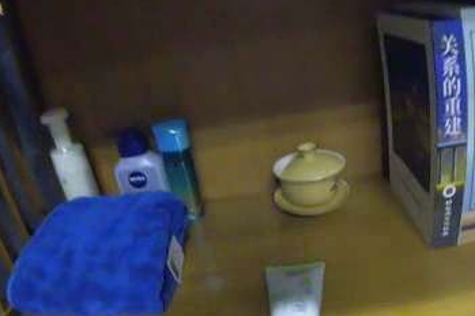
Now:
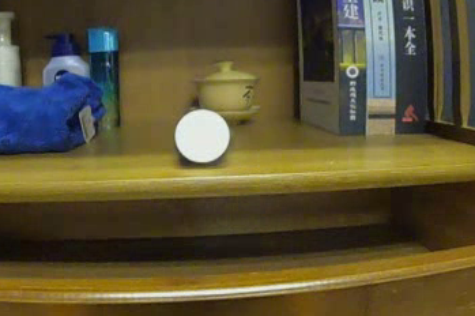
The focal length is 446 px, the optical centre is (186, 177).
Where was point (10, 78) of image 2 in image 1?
[84, 186]
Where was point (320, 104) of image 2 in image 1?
[411, 193]
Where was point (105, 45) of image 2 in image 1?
[176, 144]
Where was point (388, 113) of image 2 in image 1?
out of view
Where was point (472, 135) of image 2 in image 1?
out of view
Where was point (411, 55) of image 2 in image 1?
out of view
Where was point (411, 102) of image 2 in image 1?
out of view
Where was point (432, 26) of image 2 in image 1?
out of view
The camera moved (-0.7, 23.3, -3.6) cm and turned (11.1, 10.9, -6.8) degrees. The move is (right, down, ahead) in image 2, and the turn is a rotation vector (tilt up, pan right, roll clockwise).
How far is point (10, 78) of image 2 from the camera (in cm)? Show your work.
In image 1: (84, 186)
Lens distortion: too large to triangulate
Depth ≈ 54.5 cm
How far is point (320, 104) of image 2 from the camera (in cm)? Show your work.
In image 1: (411, 193)
Lens distortion: too large to triangulate
Depth ≈ 49.7 cm
